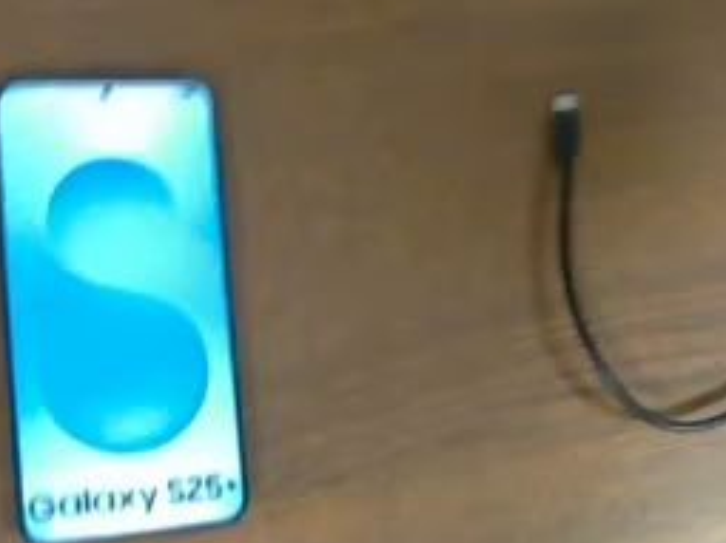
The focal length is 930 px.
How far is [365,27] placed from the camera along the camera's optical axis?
37.4cm

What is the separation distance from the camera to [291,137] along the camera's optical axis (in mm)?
360

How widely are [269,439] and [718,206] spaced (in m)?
0.22

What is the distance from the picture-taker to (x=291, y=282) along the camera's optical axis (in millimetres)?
350

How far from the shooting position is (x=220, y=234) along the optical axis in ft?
1.12

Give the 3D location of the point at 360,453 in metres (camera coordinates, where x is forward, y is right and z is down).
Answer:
(0.344, -0.001, 0.068)

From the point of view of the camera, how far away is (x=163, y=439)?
32.4 cm

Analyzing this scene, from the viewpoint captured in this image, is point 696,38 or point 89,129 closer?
point 89,129

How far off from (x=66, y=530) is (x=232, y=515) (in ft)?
0.18

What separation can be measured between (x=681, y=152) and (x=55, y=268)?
0.845ft

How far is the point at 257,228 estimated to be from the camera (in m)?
0.35

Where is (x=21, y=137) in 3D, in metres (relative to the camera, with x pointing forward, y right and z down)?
(0.332, -0.118, -0.046)

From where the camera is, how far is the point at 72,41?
1.145 feet

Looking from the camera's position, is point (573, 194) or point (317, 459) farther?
point (573, 194)

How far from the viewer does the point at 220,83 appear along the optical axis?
1.174 feet

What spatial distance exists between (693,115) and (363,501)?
0.717ft

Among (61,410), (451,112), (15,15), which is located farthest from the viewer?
(451,112)

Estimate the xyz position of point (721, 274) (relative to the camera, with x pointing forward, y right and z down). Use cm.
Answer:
(38.8, 15.4, 0.1)

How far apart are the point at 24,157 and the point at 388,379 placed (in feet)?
0.50

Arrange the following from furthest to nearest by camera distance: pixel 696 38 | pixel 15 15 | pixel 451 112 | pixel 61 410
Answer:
pixel 696 38 → pixel 451 112 → pixel 15 15 → pixel 61 410

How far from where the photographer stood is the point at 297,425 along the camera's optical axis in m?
0.34

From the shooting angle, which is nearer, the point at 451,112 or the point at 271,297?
the point at 271,297

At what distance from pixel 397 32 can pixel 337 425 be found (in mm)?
158
